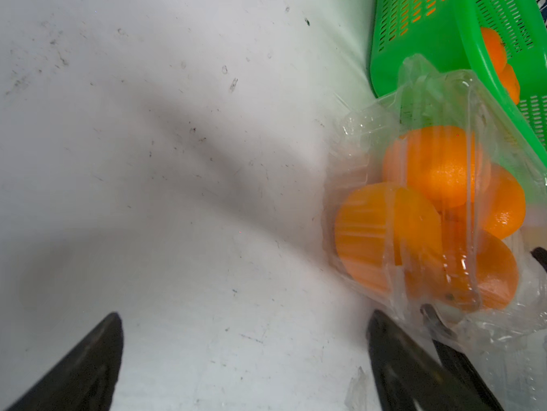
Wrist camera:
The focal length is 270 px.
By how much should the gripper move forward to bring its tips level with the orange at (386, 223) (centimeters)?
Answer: ~7.3 cm
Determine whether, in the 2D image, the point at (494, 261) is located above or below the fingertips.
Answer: above
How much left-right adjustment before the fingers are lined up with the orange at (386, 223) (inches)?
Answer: 3.5 in right
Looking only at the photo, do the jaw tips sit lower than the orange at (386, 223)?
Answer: yes
